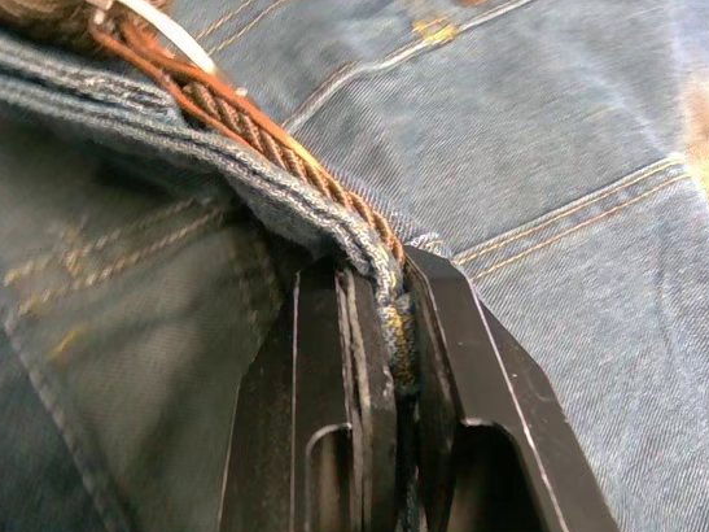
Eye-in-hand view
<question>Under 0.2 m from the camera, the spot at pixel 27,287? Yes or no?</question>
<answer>yes</answer>
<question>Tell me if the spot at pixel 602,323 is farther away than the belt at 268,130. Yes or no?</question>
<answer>yes</answer>
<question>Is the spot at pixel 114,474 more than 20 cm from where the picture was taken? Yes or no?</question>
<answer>no</answer>
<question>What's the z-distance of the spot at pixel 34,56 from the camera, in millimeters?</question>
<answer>91 mm</answer>
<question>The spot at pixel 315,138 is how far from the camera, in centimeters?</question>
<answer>13.0 cm</answer>
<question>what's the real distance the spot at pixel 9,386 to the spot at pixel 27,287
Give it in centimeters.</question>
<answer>1.9 cm</answer>
